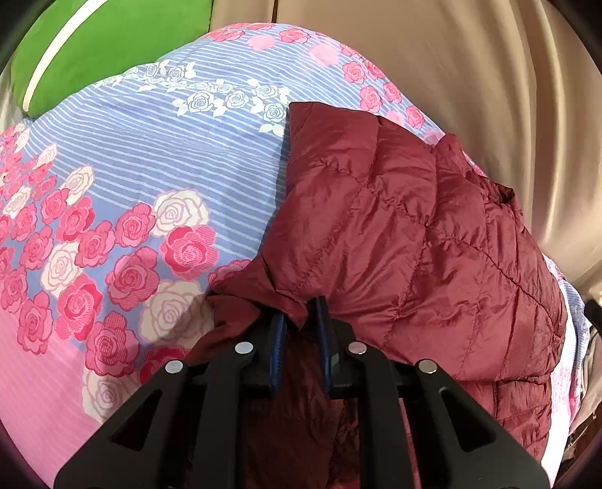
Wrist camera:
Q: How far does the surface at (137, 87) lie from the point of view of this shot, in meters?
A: Roughly 0.159 m.
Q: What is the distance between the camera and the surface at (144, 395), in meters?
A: Roughly 0.049 m.
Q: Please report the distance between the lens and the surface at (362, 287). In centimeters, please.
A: Roughly 13.1 cm.
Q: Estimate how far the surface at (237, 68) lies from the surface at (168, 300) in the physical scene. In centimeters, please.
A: Roughly 23.1 cm.
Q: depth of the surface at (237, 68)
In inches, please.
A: Roughly 7.3 in.
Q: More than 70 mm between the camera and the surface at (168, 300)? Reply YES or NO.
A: YES.
